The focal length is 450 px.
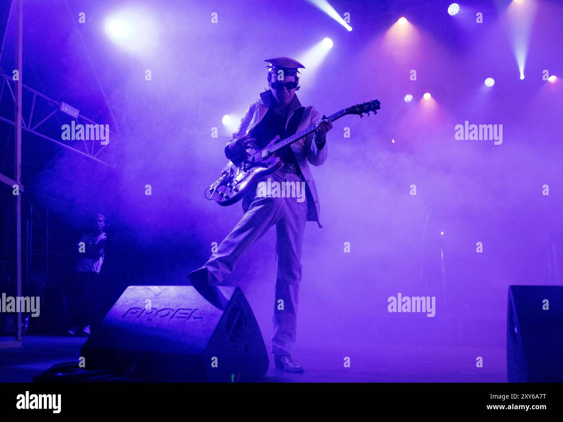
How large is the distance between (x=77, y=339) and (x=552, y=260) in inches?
269

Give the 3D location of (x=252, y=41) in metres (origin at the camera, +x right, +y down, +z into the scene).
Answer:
(-0.41, -2.39, 6.40)

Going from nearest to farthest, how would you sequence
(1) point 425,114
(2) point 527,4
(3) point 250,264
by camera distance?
1. (3) point 250,264
2. (2) point 527,4
3. (1) point 425,114

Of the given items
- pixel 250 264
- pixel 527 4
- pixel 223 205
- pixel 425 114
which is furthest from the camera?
pixel 425 114

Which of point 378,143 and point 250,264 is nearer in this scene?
point 250,264

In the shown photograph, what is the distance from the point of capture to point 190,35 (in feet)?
20.0

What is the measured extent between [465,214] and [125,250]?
219 inches

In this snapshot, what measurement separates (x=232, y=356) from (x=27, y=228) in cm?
538

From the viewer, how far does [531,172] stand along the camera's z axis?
8.11 meters

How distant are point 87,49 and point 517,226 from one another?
771 cm

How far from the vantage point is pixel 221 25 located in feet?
20.2

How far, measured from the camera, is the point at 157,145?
6.16 meters

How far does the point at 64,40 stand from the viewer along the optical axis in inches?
251

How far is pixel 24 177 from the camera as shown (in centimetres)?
717

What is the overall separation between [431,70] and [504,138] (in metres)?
1.86

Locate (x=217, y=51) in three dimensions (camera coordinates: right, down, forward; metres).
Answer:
(-0.89, -2.21, 6.27)

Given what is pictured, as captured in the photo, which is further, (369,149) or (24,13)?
(369,149)

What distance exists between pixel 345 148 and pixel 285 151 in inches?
153

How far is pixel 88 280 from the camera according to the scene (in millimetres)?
5995

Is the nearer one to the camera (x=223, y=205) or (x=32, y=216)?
(x=223, y=205)

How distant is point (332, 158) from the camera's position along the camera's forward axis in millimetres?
6797

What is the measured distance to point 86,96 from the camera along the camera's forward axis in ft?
22.6

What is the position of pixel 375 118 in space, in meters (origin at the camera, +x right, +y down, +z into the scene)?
(1.67, -1.64, 8.06)
